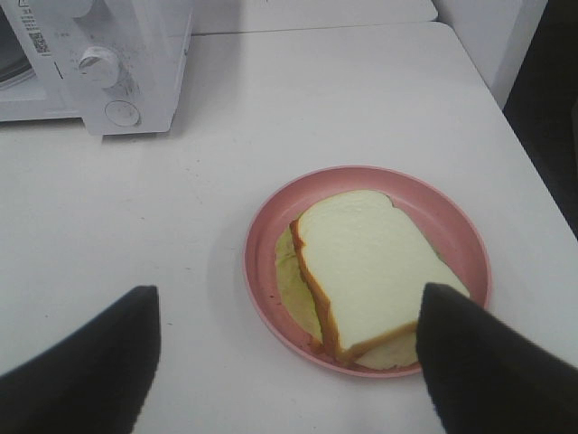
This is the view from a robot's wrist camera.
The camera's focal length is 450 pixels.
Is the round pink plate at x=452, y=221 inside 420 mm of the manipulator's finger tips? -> yes
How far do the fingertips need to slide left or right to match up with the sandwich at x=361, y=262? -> 0.061 m right, roughly.
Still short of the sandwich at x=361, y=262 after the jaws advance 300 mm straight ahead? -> no
